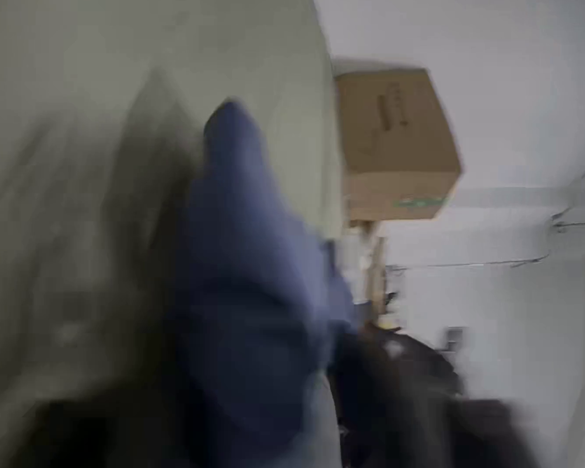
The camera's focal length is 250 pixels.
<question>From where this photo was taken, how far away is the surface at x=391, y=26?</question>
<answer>29.7 inches</answer>
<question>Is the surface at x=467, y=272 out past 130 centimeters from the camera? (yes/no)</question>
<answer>Yes</answer>
